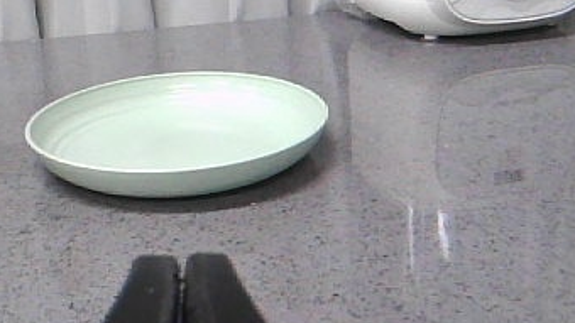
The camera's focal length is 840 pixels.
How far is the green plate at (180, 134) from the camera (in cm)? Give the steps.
Real size ≈ 18.9 cm
Endpoints: (30, 145), (323, 124)
Size in pixels = √((323 − 30)² + (145 − 124)²) = 294 px
Depth = focal length × real size ÷ size in pixels = 840 × 18.9 ÷ 294 = 54.0 cm
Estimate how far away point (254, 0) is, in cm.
96.5
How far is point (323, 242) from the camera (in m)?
0.440
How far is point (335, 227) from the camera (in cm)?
45.6
